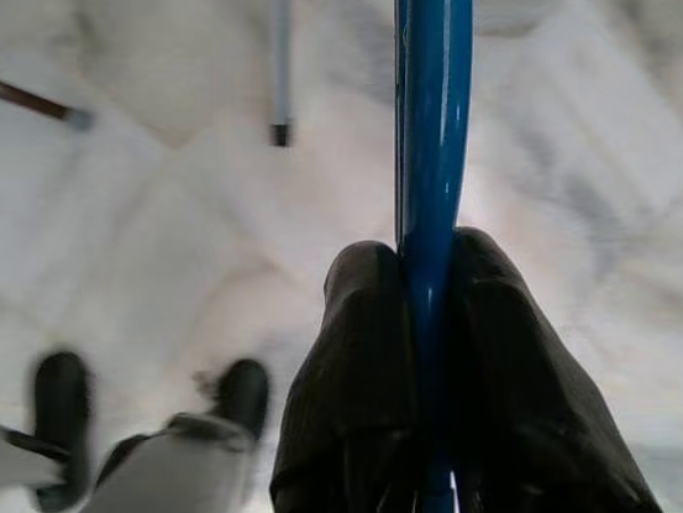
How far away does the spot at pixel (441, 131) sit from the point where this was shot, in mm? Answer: 71 millimetres
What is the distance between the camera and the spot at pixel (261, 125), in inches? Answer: 25.6 inches
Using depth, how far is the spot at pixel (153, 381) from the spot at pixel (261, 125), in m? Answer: 0.358 metres
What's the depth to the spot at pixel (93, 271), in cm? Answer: 64.6 centimetres
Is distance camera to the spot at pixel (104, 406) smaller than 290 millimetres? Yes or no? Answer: No
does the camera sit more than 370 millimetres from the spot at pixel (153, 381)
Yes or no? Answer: Yes
